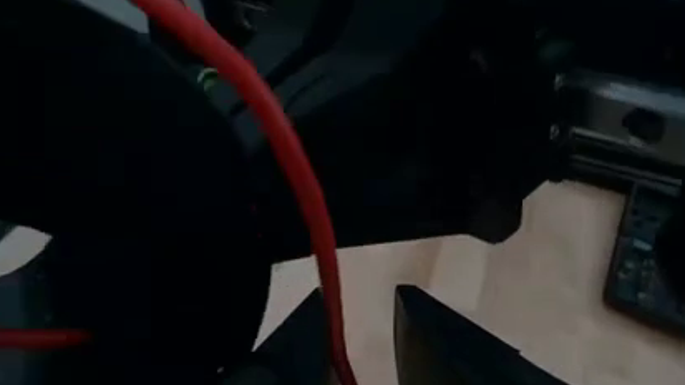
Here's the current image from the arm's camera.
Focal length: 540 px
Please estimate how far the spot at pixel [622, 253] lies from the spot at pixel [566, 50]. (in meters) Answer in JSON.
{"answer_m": 0.485}
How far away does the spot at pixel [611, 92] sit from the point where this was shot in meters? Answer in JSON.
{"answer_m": 0.099}
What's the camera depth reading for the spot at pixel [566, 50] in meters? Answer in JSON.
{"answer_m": 0.101}
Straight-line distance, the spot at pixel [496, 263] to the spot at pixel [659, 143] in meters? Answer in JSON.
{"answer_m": 0.436}
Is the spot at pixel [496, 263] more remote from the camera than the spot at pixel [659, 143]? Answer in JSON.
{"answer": true}
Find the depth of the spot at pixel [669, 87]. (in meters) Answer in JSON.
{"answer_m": 0.095}
